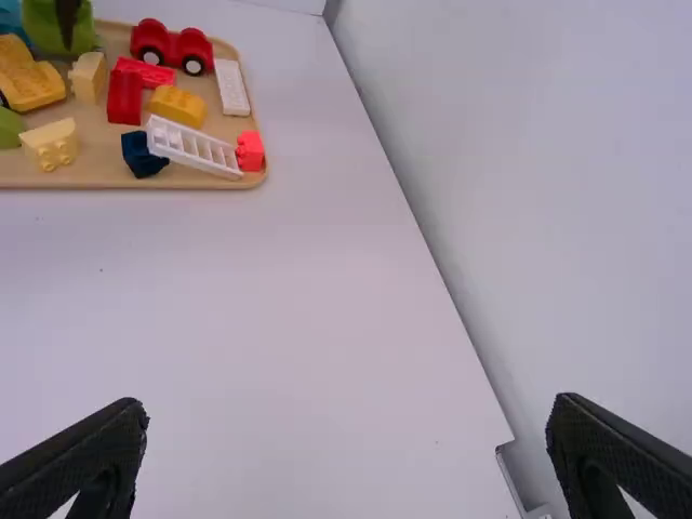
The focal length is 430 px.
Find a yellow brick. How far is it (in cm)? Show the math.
Position in the image: (174, 103)
Edges: (154, 95), (204, 116)
Apparent span = sqrt((204 - 154)^2 + (116 - 95)^2) = 54 px
Physical span: about 5.8 cm
Distance from the camera = focal length * physical span / apparent span = 430 * 5.8 / 54 = 46.2 cm
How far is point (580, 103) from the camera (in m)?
0.361
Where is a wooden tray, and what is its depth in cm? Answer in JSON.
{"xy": [100, 168], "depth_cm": 41.6}
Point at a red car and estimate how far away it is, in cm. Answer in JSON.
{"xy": [186, 49], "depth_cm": 51.7}
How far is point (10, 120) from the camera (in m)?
0.389
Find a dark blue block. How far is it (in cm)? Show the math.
Position in the image: (145, 164)
Edges: (123, 134), (156, 172)
Apparent span = sqrt((156 - 123)^2 + (172 - 134)^2) = 50 px
Physical span: about 4.6 cm
Distance from the camera = focal length * physical span / apparent span = 430 * 4.6 / 50 = 39.6 cm
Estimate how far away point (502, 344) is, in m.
0.454
